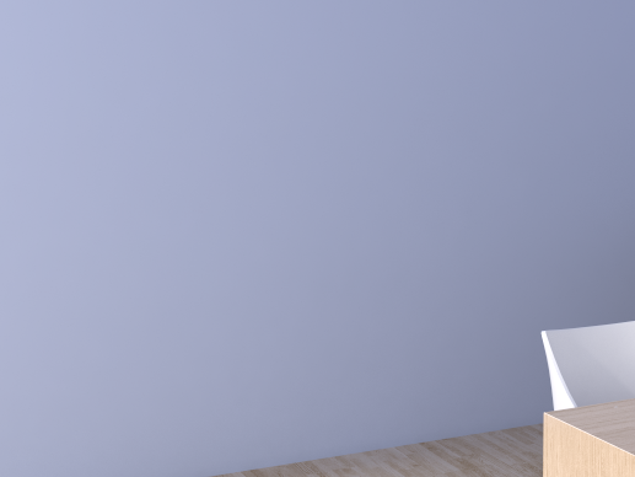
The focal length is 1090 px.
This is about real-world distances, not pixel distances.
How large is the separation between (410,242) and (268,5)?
94cm

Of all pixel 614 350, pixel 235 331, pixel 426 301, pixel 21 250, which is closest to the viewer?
pixel 614 350

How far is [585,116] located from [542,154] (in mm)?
218

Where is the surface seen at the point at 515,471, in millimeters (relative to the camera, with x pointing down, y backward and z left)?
(755, -3617, -637)

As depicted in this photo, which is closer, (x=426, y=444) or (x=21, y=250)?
(x=21, y=250)

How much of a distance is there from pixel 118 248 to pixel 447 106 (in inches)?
48.3

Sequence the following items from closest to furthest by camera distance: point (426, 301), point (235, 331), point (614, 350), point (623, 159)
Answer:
point (614, 350) < point (235, 331) < point (426, 301) < point (623, 159)

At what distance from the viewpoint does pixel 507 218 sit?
3906 mm

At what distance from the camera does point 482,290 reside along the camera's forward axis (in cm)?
390

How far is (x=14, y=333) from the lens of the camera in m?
3.24

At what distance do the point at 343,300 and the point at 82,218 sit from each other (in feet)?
3.07

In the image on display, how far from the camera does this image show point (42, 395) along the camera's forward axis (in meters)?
3.30

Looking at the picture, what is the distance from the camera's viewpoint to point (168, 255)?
341cm

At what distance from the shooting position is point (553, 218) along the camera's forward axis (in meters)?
3.98

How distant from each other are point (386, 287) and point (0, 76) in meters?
1.46

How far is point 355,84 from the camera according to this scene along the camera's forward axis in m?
3.59

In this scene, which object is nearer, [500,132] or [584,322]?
[500,132]

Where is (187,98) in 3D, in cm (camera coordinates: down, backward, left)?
(-43, -336, 40)

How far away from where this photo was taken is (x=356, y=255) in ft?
12.1

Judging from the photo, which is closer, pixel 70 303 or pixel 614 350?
pixel 614 350

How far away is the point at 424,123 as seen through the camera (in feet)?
12.2

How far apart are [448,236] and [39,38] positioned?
155cm

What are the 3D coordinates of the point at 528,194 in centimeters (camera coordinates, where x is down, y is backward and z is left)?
(-15, -393, -74)
